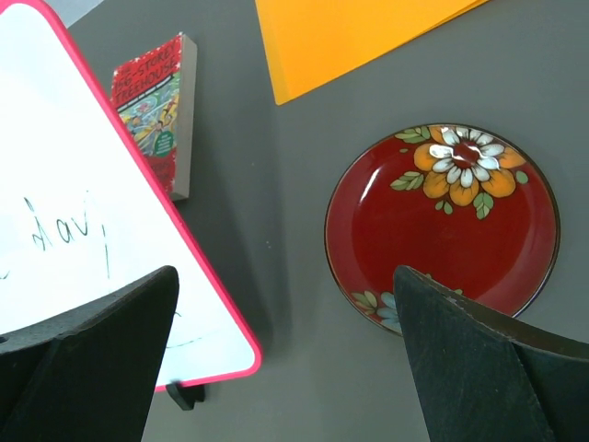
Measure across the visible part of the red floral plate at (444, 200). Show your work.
Real size ≈ 15.6 cm
Edge pixels: (325, 243), (555, 206)
Apparent size = √((555 − 325)² + (243 − 206)²) = 233 px
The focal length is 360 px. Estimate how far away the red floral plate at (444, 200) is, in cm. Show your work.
Depth = focal length × real size ÷ apparent size = 360 × 15.6 ÷ 233 = 24.1 cm
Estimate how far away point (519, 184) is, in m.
0.238
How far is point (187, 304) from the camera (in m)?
0.272
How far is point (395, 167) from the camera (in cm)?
28.3
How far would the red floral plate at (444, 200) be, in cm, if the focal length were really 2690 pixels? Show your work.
Depth = focal length × real size ÷ apparent size = 2690 × 15.6 ÷ 233 = 180.1 cm
